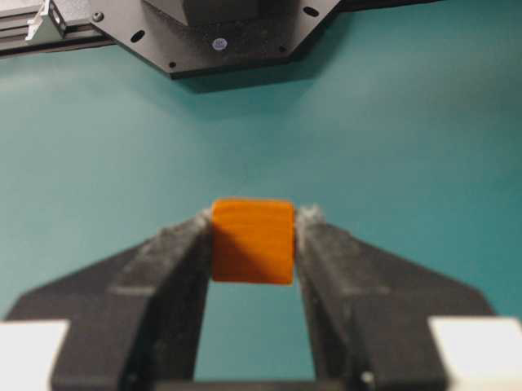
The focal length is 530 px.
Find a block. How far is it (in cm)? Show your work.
Position in the image: (254, 243)
Edge pixels: (252, 199), (252, 283)
Size in pixels = 283 - 199 = 84 px
Physical size ≈ 2.3 cm
Distance = focal length * physical size / size in pixels = 530 * 2.3 / 84 = 14.5 cm
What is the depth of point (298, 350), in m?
0.269
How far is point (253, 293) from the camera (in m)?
0.285
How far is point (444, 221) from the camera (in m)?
0.297
